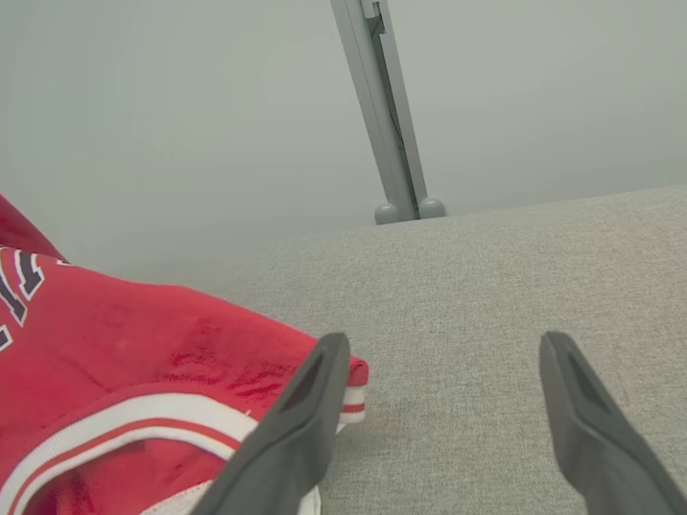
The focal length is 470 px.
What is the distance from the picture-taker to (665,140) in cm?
59.2

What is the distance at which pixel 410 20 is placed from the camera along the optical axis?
0.606m

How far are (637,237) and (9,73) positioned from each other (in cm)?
86.1

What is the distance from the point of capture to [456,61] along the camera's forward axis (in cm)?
61.6

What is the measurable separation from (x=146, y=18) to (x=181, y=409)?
0.642m

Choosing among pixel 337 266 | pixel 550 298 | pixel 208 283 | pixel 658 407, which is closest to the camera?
pixel 658 407

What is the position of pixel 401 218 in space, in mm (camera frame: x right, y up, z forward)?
(93, 63, 769)

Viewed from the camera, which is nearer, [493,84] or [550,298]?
[550,298]

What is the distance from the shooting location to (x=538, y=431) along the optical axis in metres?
0.184

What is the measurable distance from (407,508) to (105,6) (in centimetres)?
74.1

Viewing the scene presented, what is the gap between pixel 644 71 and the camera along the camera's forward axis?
1.829 feet

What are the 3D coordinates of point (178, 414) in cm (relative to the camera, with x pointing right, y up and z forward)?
(-6.4, -6.3, 19.7)

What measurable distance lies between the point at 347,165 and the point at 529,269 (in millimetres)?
483

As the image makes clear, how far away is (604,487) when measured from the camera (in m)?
0.062

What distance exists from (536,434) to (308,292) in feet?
0.638

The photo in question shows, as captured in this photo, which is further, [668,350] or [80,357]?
[80,357]

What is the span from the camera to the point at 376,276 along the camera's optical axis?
33.3 cm

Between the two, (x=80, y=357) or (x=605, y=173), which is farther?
(x=605, y=173)

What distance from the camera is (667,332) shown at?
208 millimetres

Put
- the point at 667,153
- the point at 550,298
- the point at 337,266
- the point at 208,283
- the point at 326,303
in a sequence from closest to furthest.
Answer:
the point at 550,298 → the point at 326,303 → the point at 337,266 → the point at 208,283 → the point at 667,153

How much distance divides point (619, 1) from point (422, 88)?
0.257 meters

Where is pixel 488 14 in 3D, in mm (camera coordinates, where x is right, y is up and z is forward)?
(175, 295, 577)

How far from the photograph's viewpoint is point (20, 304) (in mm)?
246
